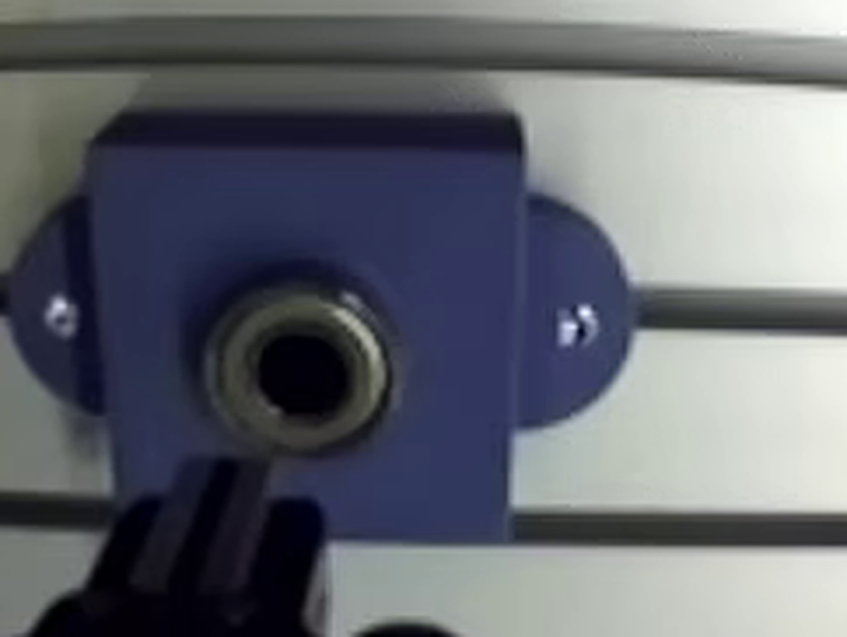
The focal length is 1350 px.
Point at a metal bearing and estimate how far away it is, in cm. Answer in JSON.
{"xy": [302, 358], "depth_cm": 23.1}
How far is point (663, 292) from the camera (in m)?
0.264
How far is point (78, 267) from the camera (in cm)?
24.4
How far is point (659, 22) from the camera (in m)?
0.235
